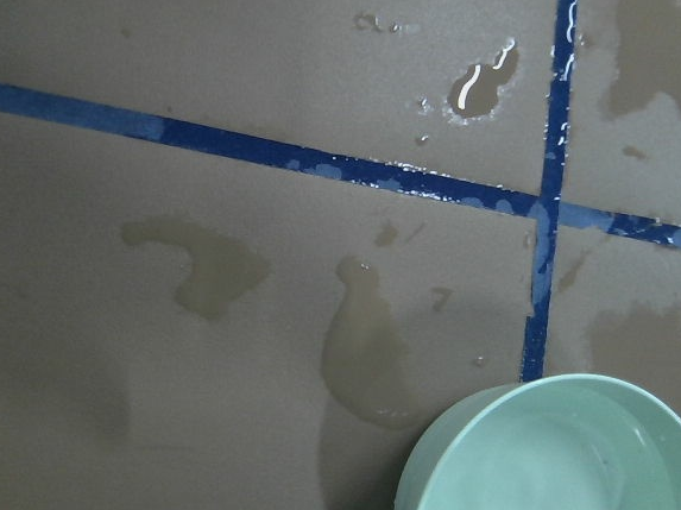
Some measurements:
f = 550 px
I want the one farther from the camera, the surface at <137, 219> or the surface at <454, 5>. surface at <454, 5>
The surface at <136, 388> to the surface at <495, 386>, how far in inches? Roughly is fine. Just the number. 5
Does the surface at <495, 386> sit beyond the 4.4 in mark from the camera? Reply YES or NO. YES.
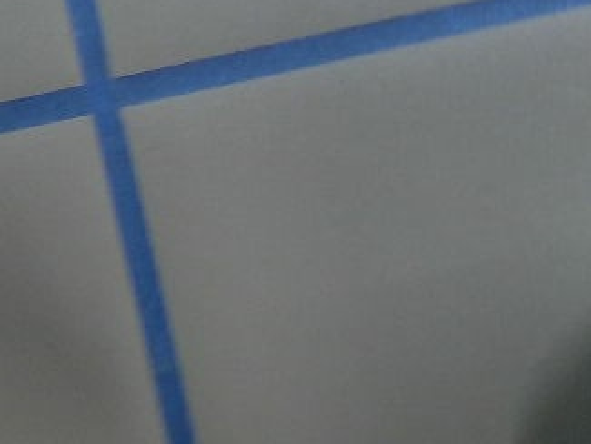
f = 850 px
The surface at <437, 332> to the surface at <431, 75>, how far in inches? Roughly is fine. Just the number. 3
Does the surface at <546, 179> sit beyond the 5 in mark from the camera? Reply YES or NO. YES.
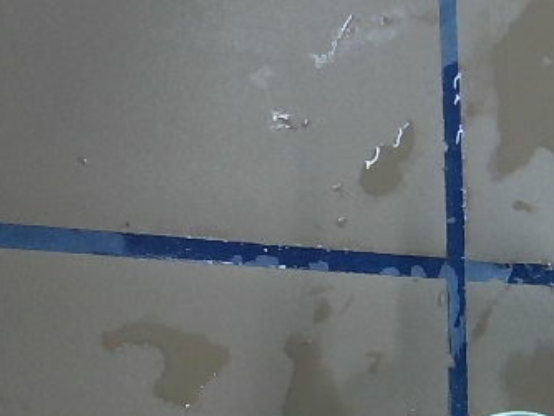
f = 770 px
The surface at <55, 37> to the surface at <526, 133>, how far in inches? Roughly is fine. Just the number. 9
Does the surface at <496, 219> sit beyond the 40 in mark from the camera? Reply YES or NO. NO.
